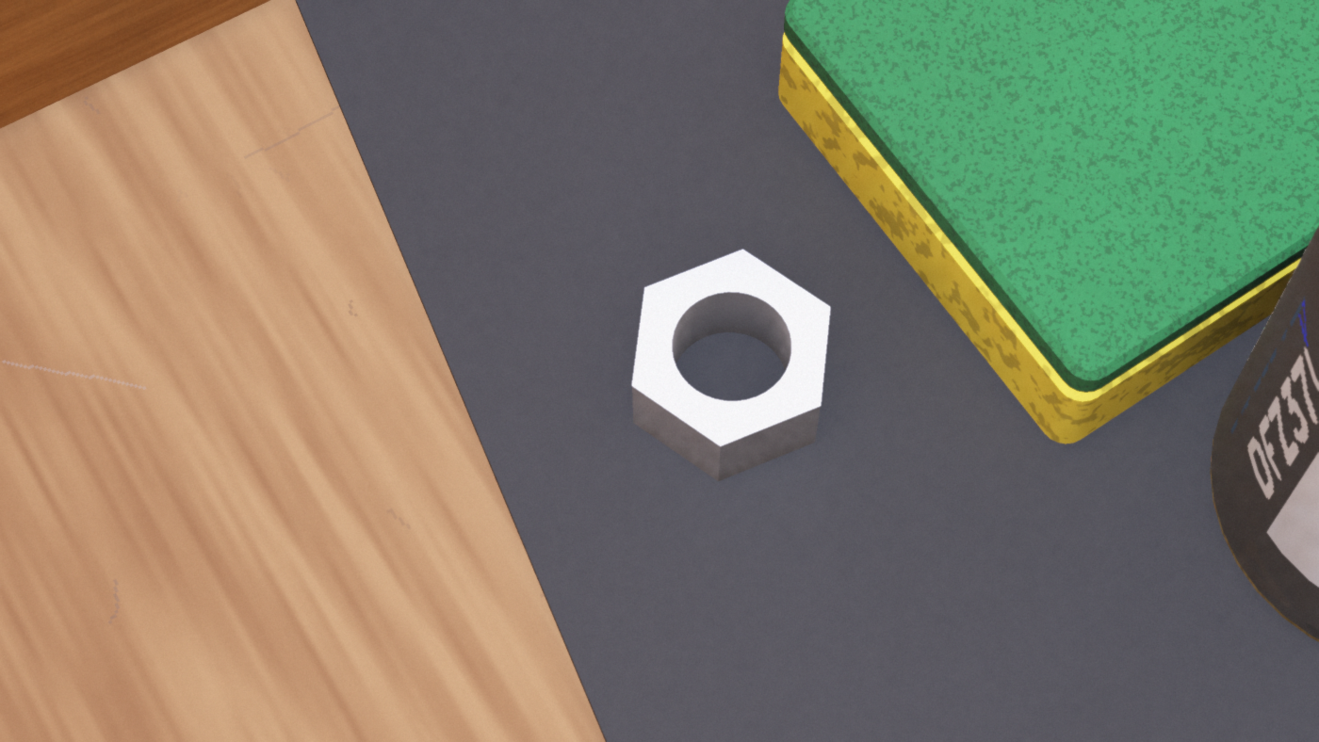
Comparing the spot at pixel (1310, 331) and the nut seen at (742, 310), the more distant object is the nut seen at (742, 310).
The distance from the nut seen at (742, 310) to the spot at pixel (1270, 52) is 8.1 cm.
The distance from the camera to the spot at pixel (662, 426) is 34.3 cm.
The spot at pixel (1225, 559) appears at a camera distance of 34.2 cm.
